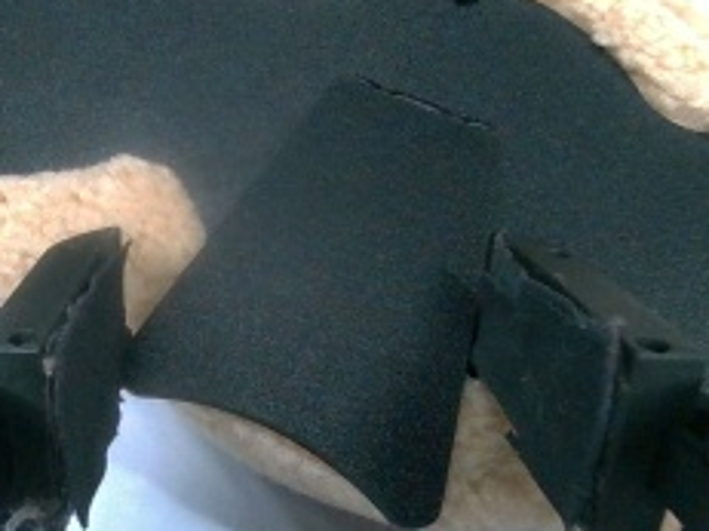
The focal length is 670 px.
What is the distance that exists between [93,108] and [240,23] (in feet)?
0.144

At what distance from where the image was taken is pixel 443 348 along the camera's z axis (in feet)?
0.351

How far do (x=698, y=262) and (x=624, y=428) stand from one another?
7.1cm

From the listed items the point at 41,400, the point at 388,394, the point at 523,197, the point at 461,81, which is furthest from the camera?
the point at 461,81

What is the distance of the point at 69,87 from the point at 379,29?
0.077 m

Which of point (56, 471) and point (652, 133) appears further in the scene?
point (652, 133)

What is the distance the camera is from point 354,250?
0.120 m

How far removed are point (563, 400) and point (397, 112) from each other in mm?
86

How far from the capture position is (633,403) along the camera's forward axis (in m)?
0.075

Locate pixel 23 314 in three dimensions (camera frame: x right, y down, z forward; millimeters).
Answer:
(-37, 6, 70)

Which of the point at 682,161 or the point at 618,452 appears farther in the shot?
the point at 682,161

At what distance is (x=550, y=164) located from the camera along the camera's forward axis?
14.9cm

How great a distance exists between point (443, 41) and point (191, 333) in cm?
10.5

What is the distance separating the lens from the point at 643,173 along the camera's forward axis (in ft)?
0.494

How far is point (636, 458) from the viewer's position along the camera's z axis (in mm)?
78

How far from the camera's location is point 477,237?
0.413 feet

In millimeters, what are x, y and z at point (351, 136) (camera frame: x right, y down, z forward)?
(-1, -28, 144)

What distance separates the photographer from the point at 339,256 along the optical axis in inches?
4.64

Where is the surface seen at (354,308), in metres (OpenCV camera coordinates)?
(0.000, 0.007, 0.110)

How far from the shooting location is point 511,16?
0.175 metres

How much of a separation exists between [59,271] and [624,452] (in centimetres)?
6.9

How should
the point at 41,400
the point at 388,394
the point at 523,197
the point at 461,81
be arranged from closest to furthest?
the point at 41,400, the point at 388,394, the point at 523,197, the point at 461,81

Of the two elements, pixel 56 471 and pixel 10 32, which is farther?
pixel 10 32
